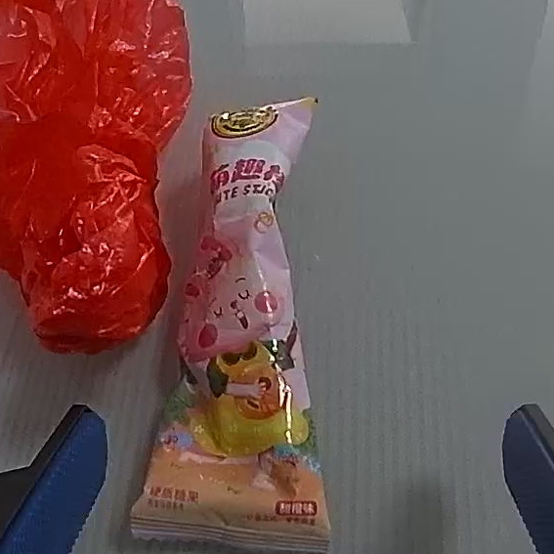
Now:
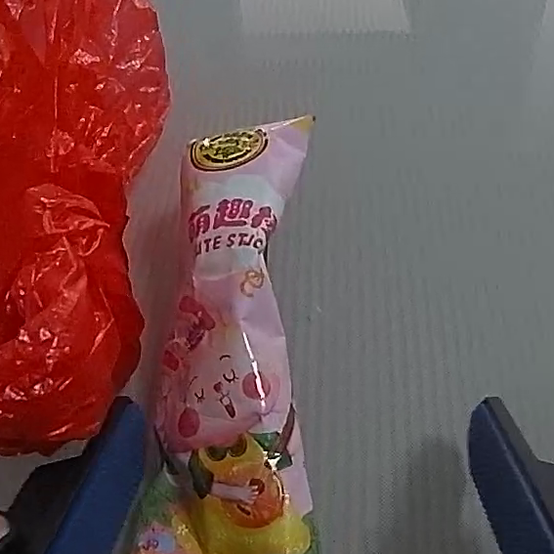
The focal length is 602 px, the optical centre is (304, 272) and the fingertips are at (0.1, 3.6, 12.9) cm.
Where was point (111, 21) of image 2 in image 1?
[145, 16]
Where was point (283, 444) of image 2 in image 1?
[286, 350]
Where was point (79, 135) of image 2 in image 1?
[115, 111]
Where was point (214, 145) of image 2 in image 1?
[232, 117]
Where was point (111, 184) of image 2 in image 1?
[146, 150]
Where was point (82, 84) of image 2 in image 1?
[119, 68]
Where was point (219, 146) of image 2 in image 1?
[236, 118]
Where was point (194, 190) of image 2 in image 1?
[215, 152]
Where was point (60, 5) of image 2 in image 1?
[98, 0]
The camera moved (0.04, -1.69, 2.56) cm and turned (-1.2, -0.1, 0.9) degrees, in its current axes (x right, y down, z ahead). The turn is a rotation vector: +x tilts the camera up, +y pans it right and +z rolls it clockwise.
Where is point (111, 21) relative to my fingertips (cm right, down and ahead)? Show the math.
Match in image 1: (145, 16)
Lens distortion: significant, but it mostly cancels in the depth
With the camera's turn undone = (145, 16) rotated by (1.2, 0.1, -0.9) degrees = (141, 4)
Shift in x = 141 - 111 = 30 px
Pixels from centre = 141 - 304 = -163 px
Depth = (focal length * move right - pixels from centre * move ahead) / shift = (602 * 0.04 - (-163) * 2.56) / 30 = (24.08 - (-417.28)) / 30 = 441.36 / 30 = 14.7 cm
Right of the camera: about -5.2 cm
Down from the camera: about -6.8 cm
Offset = (right, down, depth) - fingertips = (-5.2, -6.8, 14.7) - (0.1, 3.6, 12.9) = (-5.3, -10.4, 1.8) cm
Between the fingers? no
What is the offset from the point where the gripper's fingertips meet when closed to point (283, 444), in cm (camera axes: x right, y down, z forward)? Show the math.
Match in image 1: (286, 350)
Lens distortion: small
With the camera's turn undone = (286, 350) rotated by (1.2, 0.1, -0.9) degrees = (288, 337)
Shift in y = 337 - 444 = -107 px
Pixels from centre = 337 - 272 = 65 px
Depth = (focal length * move down - pixels from centre * move ahead) / shift = (602 * (-1.69) - 65 * 2.56) / (-107) = (-1017.38 - 166.4) / (-107) = -1183.78 / (-107) = 11.1 cm
Right of the camera = (x - centre x) * depth / focal length = (283 - 304) * 11.1 / 602 = -0.4 cm
Down from the camera = (y - centre y) * depth / focal length = (444 - 272) * 11.1 / 602 = 3.2 cm
Offset = (right, down, depth) - fingertips = (-0.4, 3.2, 11.1) - (0.1, 3.6, 12.9) = (-0.5, -0.4, -1.8) cm
Between the fingers? yes
